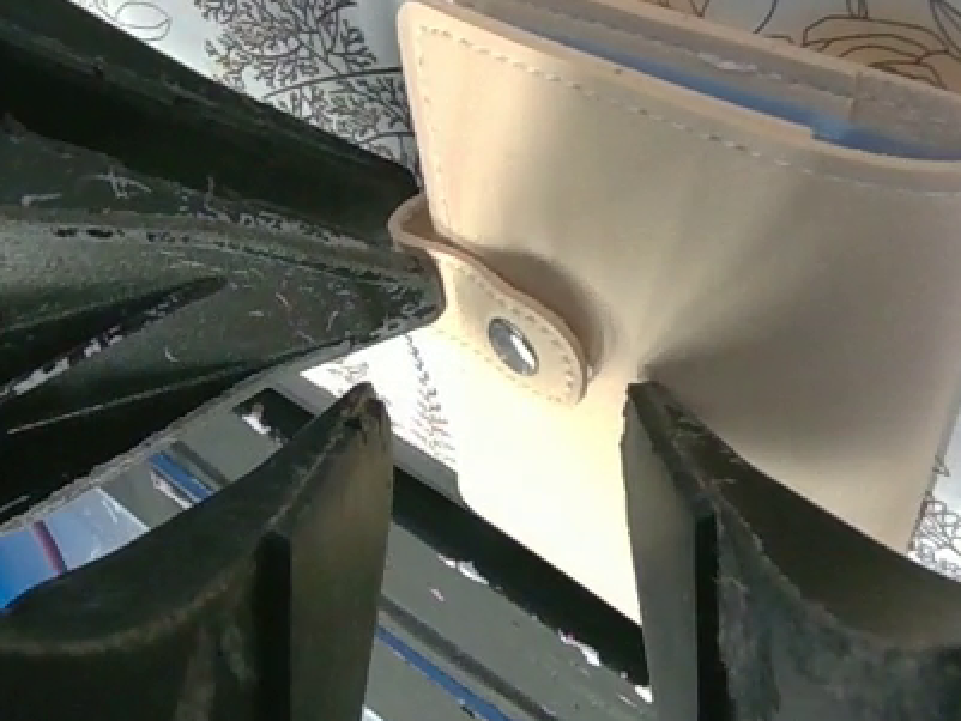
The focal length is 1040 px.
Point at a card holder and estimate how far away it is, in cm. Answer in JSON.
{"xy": [703, 221], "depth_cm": 12.1}
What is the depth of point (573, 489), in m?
0.174
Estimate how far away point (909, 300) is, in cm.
11.1
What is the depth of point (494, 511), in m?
0.198
